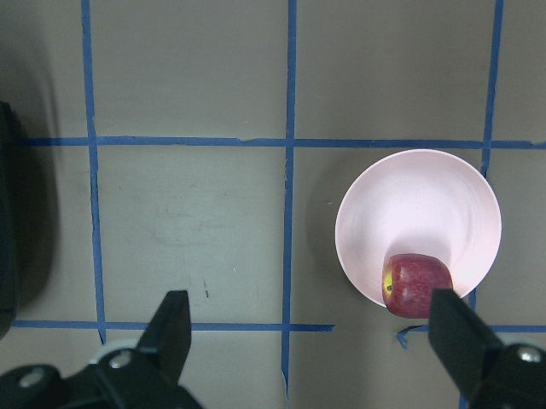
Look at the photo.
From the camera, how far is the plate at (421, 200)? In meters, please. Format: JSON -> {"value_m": 0.491}
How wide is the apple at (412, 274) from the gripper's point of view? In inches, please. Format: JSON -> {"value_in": 3.0}
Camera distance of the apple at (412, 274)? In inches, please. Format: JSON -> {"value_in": 17.1}
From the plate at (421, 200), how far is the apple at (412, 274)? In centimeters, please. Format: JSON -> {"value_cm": 10.4}
